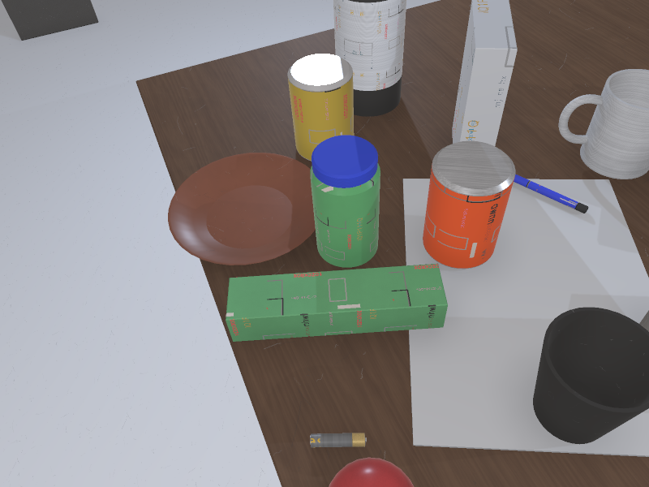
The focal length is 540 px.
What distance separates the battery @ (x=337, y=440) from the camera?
about 43.4 centimetres

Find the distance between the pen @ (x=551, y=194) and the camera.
about 60.2 centimetres

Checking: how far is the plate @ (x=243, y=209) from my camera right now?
about 62.1 centimetres

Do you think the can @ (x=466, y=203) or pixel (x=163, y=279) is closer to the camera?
the can @ (x=466, y=203)

